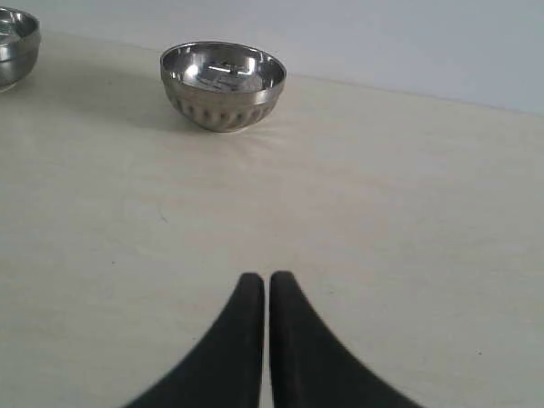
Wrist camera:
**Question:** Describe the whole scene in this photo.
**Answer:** Two shiny metal bowls sit near the far edge of a pale, wood-like surface, one of them cut off at the left of the frame. The rest of the surface is mostly bare, with a plain light background behind it. Dark gripper fingers reach in from the bottom.

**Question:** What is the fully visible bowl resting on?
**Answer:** It is resting on a pale, wood-like surface.

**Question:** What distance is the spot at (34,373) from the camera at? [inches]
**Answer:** 10.1 inches.

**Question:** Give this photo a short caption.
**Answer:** Metal bowls on a pale tabletop

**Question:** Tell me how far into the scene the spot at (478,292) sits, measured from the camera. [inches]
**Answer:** 13.9 inches.

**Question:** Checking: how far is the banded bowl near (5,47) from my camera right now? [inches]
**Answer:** 18.3 inches.

